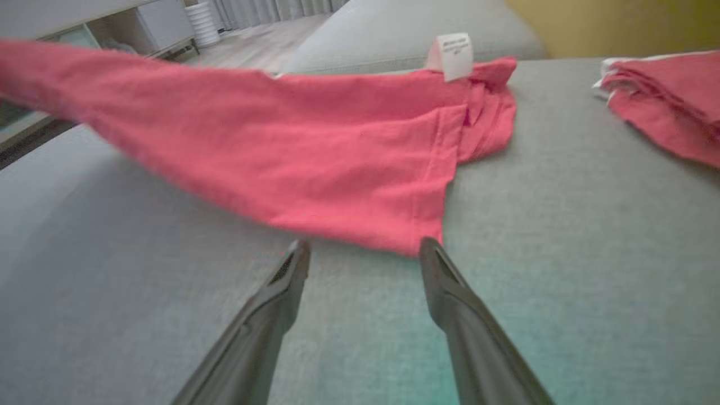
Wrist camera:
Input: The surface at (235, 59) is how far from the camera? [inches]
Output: 86.1 inches.
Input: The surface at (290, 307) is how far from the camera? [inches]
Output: 3.3 inches.
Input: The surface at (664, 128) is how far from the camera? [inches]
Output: 6.7 inches.
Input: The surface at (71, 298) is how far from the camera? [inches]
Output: 6.8 inches.
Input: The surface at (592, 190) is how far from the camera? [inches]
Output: 6.2 inches.
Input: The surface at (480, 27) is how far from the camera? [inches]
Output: 20.7 inches.
